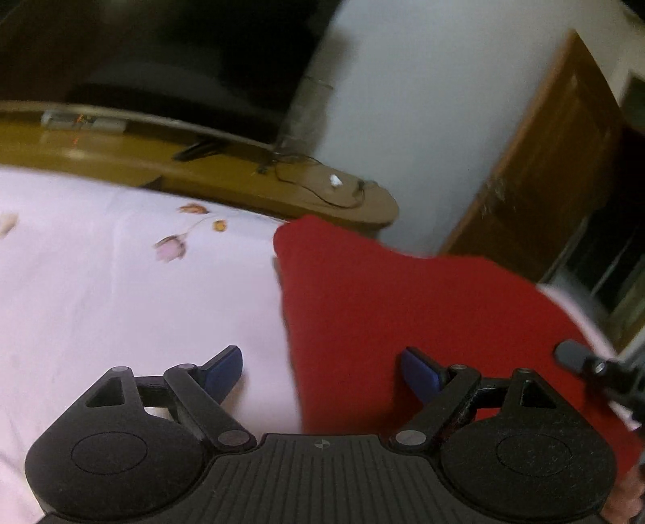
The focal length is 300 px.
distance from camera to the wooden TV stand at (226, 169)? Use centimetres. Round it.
Somewhere near 64 centimetres.
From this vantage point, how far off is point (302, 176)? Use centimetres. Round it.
Roughly 81 centimetres.
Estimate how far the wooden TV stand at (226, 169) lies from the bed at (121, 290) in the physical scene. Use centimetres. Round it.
They're about 53 centimetres apart.
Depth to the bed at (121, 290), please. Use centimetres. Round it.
Estimated at 18 centimetres.
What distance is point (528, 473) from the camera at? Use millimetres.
Looks like 41 millimetres.
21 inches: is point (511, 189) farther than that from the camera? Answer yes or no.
yes
